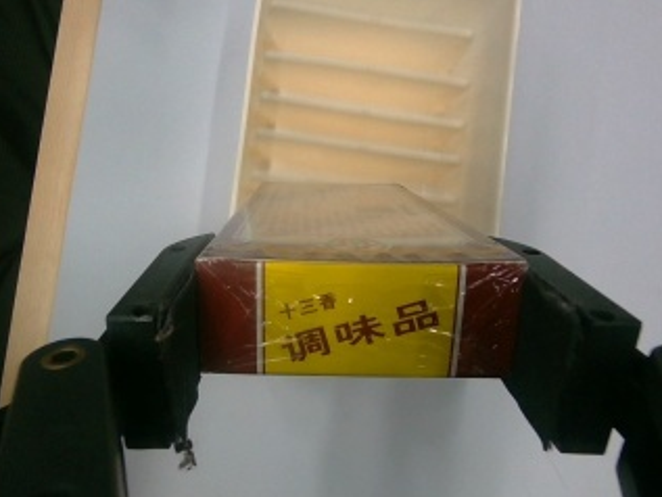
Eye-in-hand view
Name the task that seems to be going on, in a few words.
Moving a boxed item with a gripper
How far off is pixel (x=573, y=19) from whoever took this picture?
Around 355 millimetres
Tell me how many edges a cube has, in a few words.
12 edges
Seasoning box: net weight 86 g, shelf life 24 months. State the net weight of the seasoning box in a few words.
86 g
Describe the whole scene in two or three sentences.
A black two-fingered gripper holds a plastic-wrapped box with a yellow and dark red end printed with Chinese characters. Behind it, a cream-coloured container with raised ridges across its base lies on a pale grey surface. A strip of light wood runs along the left side, with a dark area beyond it.
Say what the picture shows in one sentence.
A black gripper is holding a red-and-yellow box of seasoning in front of a cream ridged tray on a pale surface.
